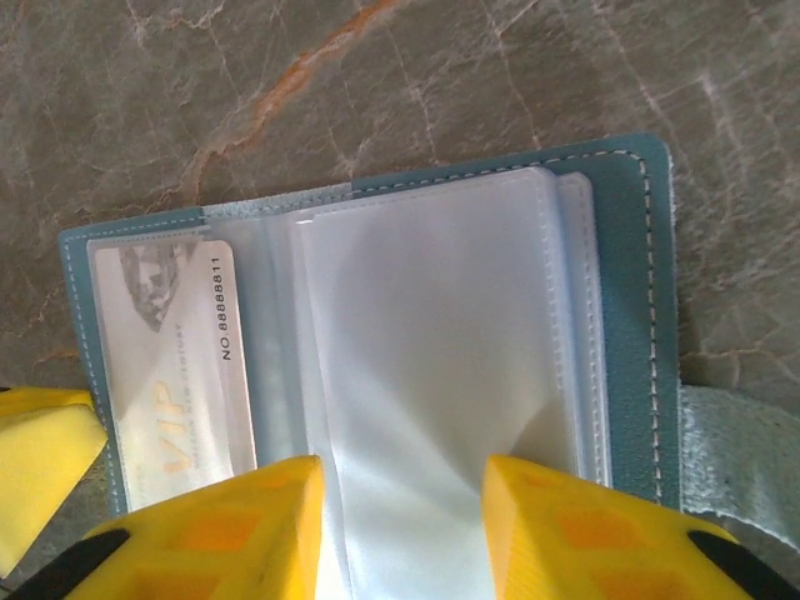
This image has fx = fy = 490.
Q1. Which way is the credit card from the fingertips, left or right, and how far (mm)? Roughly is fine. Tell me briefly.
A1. About 62 millimetres to the left, I think.

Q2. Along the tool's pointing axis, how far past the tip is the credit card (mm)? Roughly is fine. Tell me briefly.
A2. Roughly 44 millimetres.

